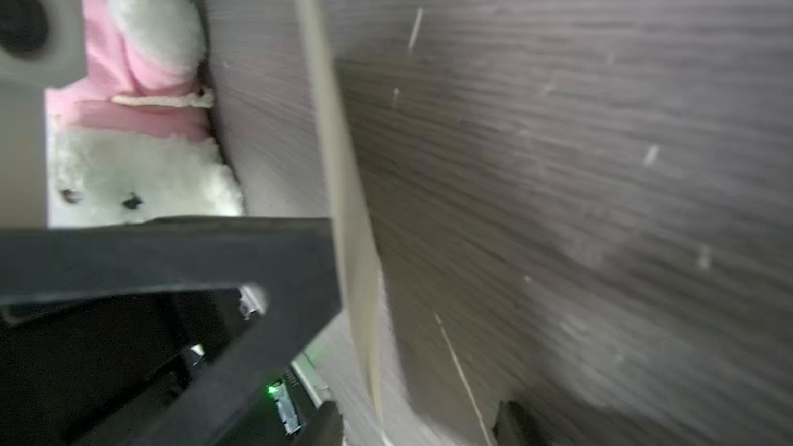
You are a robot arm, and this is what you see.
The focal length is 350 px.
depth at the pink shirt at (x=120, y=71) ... 230 mm.
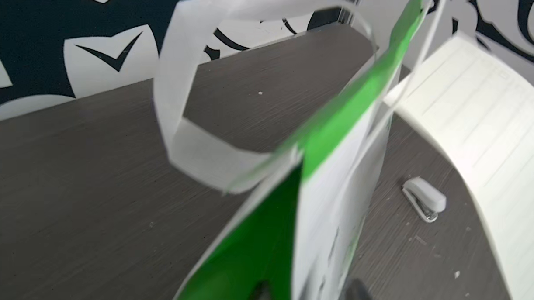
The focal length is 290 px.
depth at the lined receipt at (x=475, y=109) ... 133 mm.
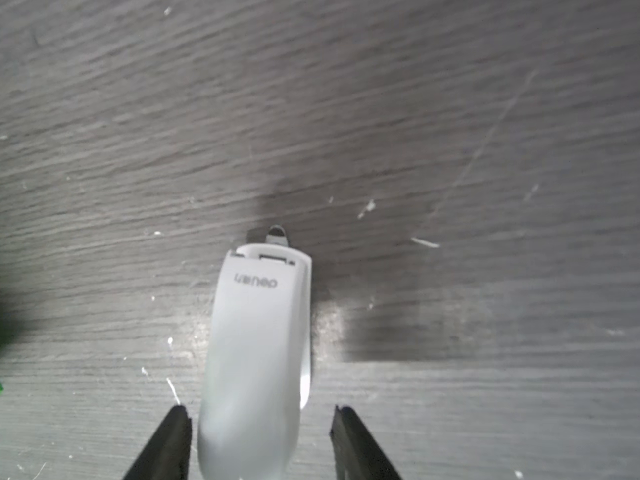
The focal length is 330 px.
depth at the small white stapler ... 83 mm.
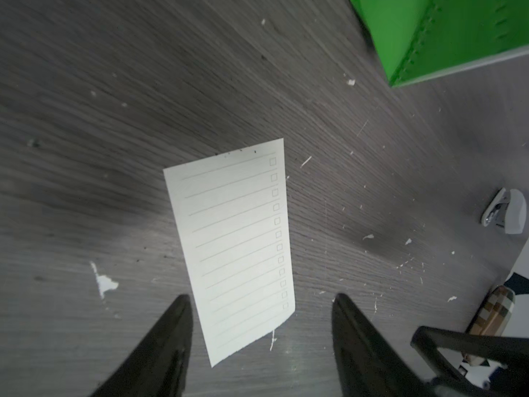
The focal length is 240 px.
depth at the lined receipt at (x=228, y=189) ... 134 mm.
